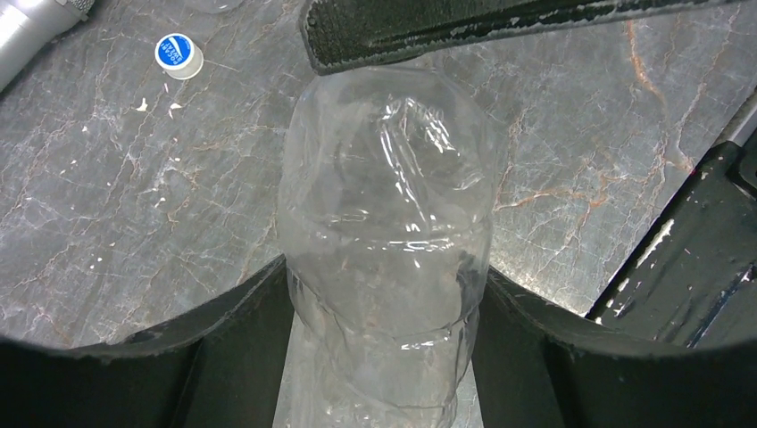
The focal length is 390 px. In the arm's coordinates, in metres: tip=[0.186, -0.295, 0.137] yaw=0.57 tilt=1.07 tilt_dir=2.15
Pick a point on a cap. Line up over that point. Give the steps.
Cap: at (179, 58)
Going straight down, the gripper lands at: (384, 274)
Offset right in the image ≈ -0.148 m
Offset up in the image ≈ 0.158 m
Image right, in the arm's axes = (cos(yaw), sin(yaw)) = (cos(0.57), sin(0.57)) = (0.842, 0.540)
Image up, in the arm's axes = (-sin(yaw), cos(yaw)) = (-0.540, 0.842)
Move = offset right * image right + offset up * image up = -0.148 * (0.842, 0.540) + 0.158 * (-0.540, 0.842) = (-0.210, 0.053) m
Target = tip + move = (0.186, -0.295) + (-0.210, 0.053) = (-0.024, -0.242) m
Length of the move = sqrt((-0.210)^2 + 0.053^2) = 0.217 m
Lined up before the move (within 0.02 m)? 0.217 >= 0.02, so no
